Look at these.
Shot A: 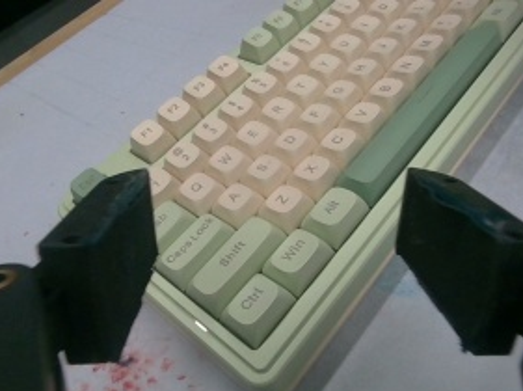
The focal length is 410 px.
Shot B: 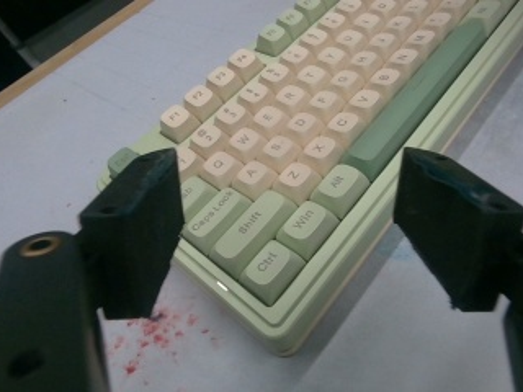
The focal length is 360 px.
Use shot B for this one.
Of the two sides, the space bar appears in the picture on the right.
